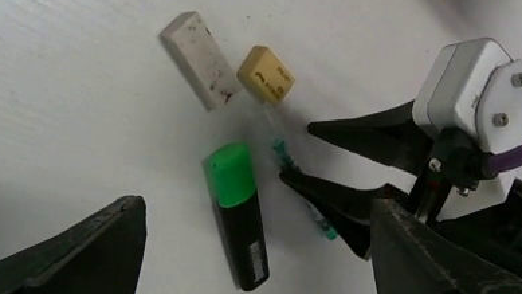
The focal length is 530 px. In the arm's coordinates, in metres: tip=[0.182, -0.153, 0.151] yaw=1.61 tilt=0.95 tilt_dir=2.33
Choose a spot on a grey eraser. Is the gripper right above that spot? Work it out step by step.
Grey eraser: at (187, 38)
Where the gripper would land: (44, 119)
Offset right in the image ≈ 0.072 m
Offset up in the image ≈ 0.032 m
Image right, in the arm's axes = (cos(yaw), sin(yaw)) = (cos(1.61), sin(1.61)) = (-0.039, 0.999)
Image up, in the arm's axes = (-sin(yaw), cos(yaw)) = (-0.999, -0.039)
Move = offset right * image right + offset up * image up = 0.072 * (-0.039, 0.999) + 0.032 * (-0.999, -0.039) = (-0.035, 0.071) m
New position = tip + move = (0.182, -0.153) + (-0.035, 0.071) = (0.147, -0.082) m
Distance to move = sqrt((-0.035)^2 + 0.071^2) = 0.079 m
Lined up (within 0.02 m)? 0.079 >= 0.02, so no
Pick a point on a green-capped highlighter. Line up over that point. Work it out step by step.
Green-capped highlighter: at (228, 165)
Where the gripper would land: (44, 119)
Offset right in the image ≈ 0.094 m
Offset up in the image ≈ -0.043 m
Image right, in the arm's axes = (cos(yaw), sin(yaw)) = (cos(1.61), sin(1.61)) = (-0.039, 0.999)
Image up, in the arm's axes = (-sin(yaw), cos(yaw)) = (-0.999, -0.039)
Move = offset right * image right + offset up * image up = 0.094 * (-0.039, 0.999) + (-0.043) * (-0.999, -0.039) = (0.039, 0.096) m
New position = tip + move = (0.182, -0.153) + (0.039, 0.096) = (0.221, -0.057) m
Distance to move = sqrt(0.039^2 + 0.096^2) = 0.104 m
Lined up to begin with (within 0.02 m)? 0.104 >= 0.02, so no
